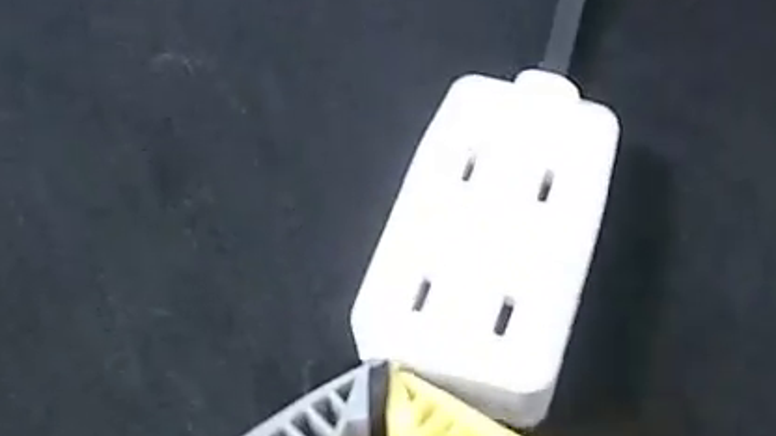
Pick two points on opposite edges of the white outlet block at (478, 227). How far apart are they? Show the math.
Physical span ≈ 3.3 cm
Edge pixels: (396, 198), (588, 268)
Span in pixels = √((588 − 396)² + (268 − 198)²) = 204 px
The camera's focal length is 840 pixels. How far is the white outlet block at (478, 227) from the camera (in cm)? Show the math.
Depth = focal length × physical span ÷ span in pixels = 840 × 3.3 ÷ 204 = 13.6 cm
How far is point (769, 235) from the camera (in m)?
0.148
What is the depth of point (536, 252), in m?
0.130
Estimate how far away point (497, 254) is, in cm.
13.1
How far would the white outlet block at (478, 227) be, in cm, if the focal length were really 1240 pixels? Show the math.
Depth = focal length × physical span ÷ span in pixels = 1240 × 3.3 ÷ 204 = 20.1 cm
